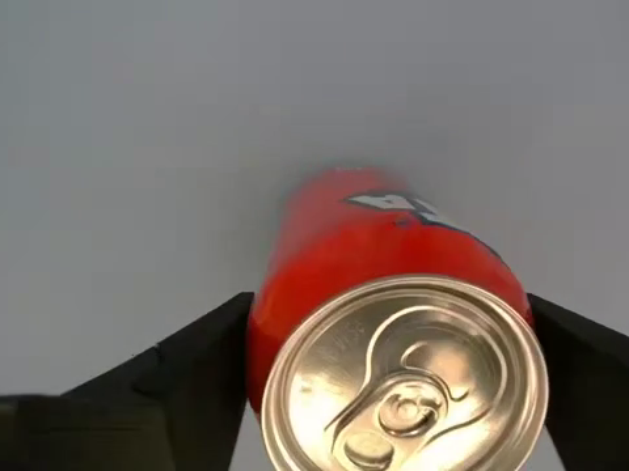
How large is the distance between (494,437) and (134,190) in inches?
6.95

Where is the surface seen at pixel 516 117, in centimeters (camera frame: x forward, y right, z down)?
(20.0, 9.9, -5.8)

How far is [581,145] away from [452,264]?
176 millimetres

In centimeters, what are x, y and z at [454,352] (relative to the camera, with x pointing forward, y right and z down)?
(7.8, 2.6, 2.2)

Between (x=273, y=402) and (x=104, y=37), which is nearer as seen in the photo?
(x=273, y=402)

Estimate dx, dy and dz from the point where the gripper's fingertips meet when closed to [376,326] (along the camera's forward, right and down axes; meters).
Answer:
(-0.032, -0.007, -0.003)

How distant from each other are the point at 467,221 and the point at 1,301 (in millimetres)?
228

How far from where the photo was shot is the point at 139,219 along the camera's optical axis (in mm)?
202

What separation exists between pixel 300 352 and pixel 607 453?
5.6 cm

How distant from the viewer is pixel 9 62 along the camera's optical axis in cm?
18.2

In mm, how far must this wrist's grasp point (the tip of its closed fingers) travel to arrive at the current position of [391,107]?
119

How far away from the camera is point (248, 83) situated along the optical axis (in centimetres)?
18.9

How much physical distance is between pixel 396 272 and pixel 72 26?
0.584 ft

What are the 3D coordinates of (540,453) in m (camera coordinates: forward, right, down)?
(0.257, 0.144, 0.140)

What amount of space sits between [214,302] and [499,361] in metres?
0.162

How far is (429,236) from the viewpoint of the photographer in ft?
0.275

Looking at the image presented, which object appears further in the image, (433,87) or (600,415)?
(433,87)

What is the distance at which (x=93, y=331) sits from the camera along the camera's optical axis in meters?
0.215

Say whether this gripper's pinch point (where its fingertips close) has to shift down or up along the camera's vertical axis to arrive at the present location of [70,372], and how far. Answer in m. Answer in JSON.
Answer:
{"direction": "down", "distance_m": 0.049}

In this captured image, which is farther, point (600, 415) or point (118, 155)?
point (118, 155)

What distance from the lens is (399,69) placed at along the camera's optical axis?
19.1cm

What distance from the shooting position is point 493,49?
19.1 centimetres

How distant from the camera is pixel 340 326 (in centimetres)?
7.6

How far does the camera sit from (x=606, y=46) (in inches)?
7.61

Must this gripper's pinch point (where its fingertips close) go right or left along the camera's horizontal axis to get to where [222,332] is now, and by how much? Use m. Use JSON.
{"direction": "left", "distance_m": 0.036}
